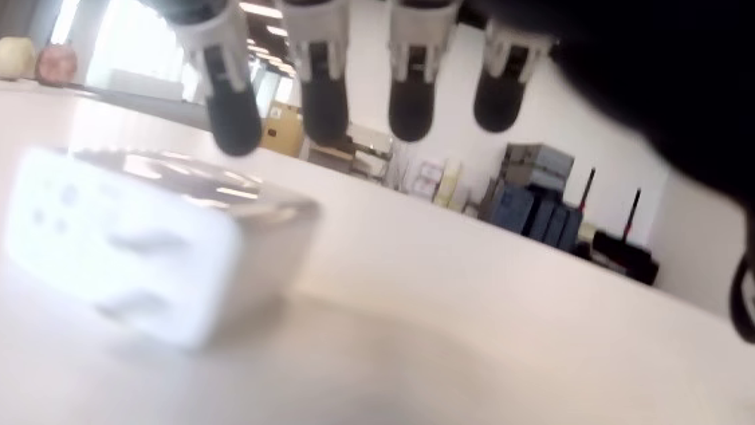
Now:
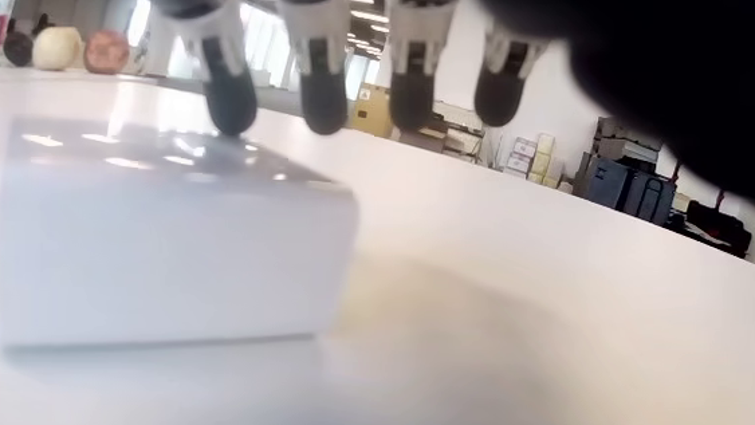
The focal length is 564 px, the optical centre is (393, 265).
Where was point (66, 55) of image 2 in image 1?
[20, 66]
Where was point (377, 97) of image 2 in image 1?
[288, 116]
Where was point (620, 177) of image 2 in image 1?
[526, 204]
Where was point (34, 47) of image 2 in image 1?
out of view
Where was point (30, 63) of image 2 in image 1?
out of view
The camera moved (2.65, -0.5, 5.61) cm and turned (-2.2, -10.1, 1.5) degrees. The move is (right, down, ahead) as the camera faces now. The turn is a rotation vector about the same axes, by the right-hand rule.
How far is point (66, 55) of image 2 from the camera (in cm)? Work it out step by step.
Same point in image 1: (20, 66)
Lens distortion: too large to triangulate
Depth ≈ 62.1 cm
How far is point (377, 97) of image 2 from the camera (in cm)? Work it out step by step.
Same point in image 1: (288, 116)
Lens distortion: small
With the camera's turn undone = (288, 116) rotated by (2.2, 10.1, -1.5) degrees = (384, 97)
Shift in x = 384 - 377 = 7 px, too small to triangulate
Depth ≈ 660.3 cm
